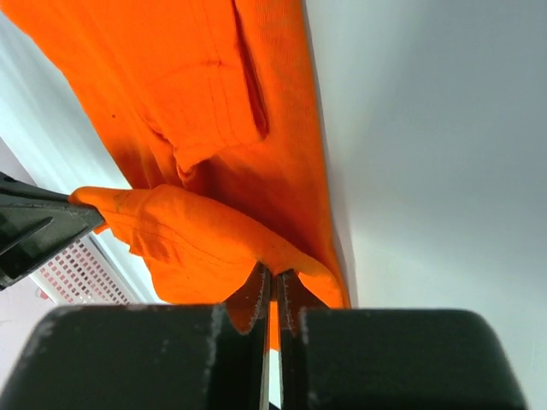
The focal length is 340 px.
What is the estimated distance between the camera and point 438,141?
12.0 cm

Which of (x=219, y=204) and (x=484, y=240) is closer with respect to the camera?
(x=484, y=240)

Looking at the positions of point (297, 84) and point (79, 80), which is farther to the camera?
point (79, 80)

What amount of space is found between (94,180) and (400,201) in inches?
14.70

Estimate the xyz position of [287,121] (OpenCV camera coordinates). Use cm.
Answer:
(0.5, -4.1, 14.7)

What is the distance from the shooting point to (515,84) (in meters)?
0.095

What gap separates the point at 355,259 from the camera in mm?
190

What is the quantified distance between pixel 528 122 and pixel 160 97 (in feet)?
0.552

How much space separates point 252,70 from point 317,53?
0.100 ft

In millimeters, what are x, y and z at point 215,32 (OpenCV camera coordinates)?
(-26, -77, 136)

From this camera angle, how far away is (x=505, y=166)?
11.0 centimetres

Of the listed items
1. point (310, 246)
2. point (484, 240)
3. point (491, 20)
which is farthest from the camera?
point (310, 246)

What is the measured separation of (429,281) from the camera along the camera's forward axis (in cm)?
16.4

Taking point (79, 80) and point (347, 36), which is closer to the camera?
point (347, 36)

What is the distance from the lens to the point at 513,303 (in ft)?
0.464

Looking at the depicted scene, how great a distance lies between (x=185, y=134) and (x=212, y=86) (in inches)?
1.43

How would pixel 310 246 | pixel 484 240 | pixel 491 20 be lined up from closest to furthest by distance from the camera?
pixel 491 20 < pixel 484 240 < pixel 310 246

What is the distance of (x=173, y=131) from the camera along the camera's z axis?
0.608 feet

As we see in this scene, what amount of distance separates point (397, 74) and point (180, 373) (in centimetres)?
11.7

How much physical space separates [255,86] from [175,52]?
0.150ft

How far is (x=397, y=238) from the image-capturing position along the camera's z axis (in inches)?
6.33

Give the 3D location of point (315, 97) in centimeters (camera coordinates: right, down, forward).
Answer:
(1.7, -5.0, 14.1)

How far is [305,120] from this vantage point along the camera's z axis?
144mm
